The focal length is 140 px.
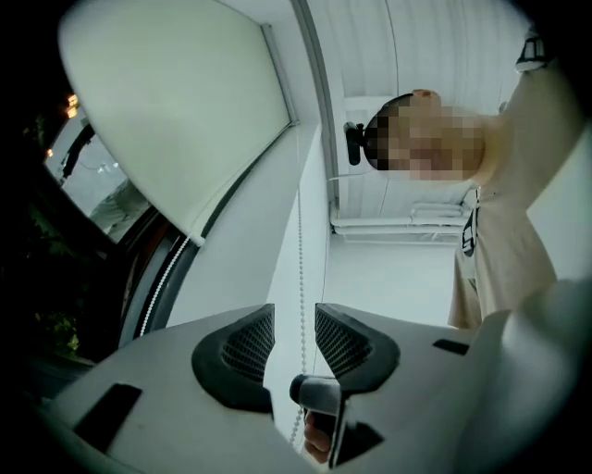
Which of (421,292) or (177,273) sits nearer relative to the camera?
(177,273)

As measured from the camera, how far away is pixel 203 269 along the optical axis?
0.277 m

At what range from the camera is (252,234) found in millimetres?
301

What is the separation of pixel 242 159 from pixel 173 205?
31.5 centimetres

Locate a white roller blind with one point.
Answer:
(185,121)

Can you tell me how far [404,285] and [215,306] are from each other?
6.593ft

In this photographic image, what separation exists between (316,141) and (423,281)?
2021mm

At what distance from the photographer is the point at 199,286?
0.830 feet

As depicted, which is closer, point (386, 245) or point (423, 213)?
point (423, 213)

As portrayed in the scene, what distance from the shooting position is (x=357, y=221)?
5.367 feet

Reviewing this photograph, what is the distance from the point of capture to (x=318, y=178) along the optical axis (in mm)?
773

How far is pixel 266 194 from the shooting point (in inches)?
15.13

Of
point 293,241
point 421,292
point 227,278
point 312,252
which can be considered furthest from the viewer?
point 421,292

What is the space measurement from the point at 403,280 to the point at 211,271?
2035 mm

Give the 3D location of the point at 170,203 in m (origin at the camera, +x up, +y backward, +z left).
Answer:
(0.073, -0.233, 0.265)

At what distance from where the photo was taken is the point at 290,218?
307 mm

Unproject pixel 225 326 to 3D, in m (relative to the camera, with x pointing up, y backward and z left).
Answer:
(-0.053, -0.070, 0.042)

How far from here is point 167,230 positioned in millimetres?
268
